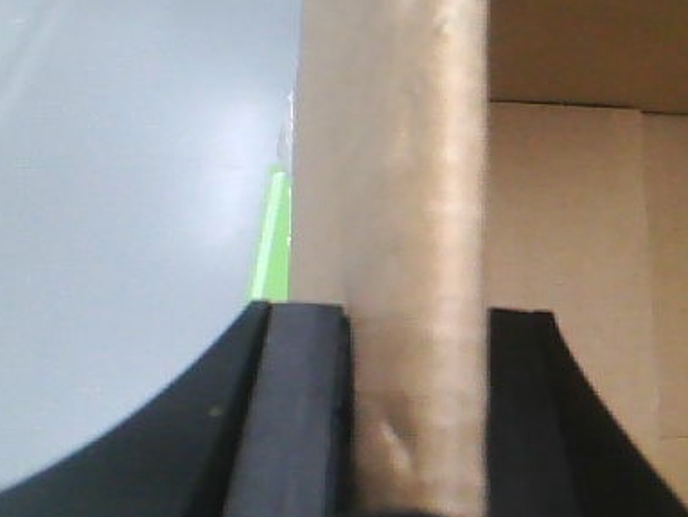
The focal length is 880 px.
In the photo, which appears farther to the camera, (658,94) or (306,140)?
(658,94)

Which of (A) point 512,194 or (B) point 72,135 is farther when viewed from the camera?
(B) point 72,135

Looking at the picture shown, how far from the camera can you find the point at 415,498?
82mm

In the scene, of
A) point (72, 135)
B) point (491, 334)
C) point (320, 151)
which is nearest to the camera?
point (491, 334)

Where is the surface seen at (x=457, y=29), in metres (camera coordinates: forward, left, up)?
(0.095, -0.012, 0.025)

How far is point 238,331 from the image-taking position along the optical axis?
0.10 meters

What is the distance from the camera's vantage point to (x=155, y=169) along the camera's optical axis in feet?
5.58

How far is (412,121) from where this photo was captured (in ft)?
0.32

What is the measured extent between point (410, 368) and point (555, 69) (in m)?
0.25

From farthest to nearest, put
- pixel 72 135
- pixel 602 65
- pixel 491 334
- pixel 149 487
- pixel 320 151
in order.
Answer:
pixel 72 135 > pixel 602 65 > pixel 320 151 > pixel 491 334 > pixel 149 487

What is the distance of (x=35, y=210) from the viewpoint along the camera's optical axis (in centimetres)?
159.4

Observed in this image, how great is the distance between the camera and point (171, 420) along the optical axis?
0.08 metres

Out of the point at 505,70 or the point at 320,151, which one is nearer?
the point at 320,151

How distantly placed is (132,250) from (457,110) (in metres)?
1.50

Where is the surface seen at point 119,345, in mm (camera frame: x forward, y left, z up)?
(1371, 337, -129)

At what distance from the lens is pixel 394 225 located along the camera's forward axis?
0.10m

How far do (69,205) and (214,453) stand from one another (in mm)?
1613

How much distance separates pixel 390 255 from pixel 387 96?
23mm

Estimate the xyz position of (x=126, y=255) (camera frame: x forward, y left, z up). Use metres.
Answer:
(1.536, 0.370, 0.006)

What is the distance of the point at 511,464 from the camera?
8.2 cm

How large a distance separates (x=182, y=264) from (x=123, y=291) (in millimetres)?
128

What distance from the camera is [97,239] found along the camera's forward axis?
1.56m
